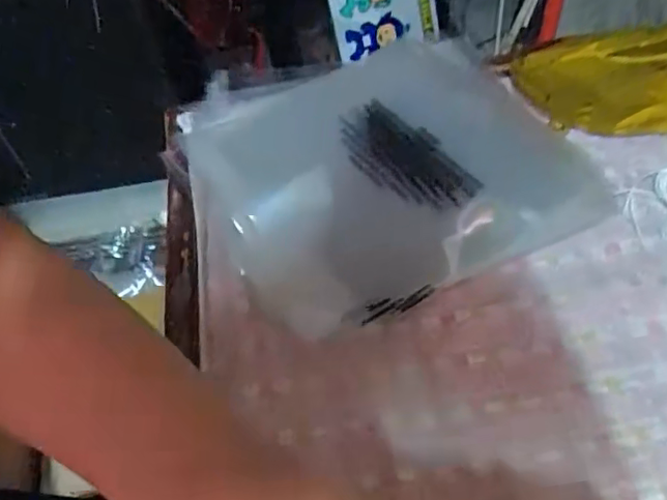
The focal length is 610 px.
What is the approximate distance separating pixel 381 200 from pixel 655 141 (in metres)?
0.210

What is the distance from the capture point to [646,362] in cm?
34.1

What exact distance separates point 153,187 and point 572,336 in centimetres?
100.8

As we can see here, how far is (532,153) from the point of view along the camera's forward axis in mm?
429

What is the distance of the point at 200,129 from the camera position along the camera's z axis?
0.464m

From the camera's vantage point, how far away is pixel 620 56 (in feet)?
1.644

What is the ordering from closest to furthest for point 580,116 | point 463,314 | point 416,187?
point 463,314
point 416,187
point 580,116

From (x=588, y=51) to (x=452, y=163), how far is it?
187mm

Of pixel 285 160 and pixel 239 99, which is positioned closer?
pixel 285 160

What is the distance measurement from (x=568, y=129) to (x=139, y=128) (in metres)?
0.630

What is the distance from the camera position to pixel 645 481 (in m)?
0.301

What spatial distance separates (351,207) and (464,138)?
97 mm

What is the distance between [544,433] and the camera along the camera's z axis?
31.7 centimetres

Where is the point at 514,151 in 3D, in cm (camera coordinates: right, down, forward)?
(12.6, -6.9, 42.6)

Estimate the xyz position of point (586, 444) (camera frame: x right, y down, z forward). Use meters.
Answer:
(0.130, 0.100, 0.313)

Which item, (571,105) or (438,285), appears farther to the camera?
(571,105)

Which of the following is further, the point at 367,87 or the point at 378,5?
the point at 378,5

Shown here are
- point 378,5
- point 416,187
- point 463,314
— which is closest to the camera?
point 463,314

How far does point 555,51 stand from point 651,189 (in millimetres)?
165

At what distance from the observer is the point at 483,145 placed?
426 millimetres

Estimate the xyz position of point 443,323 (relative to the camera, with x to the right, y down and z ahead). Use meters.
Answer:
(0.064, 0.043, 0.354)

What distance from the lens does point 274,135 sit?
17.99 inches

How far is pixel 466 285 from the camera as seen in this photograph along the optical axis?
37.2 cm
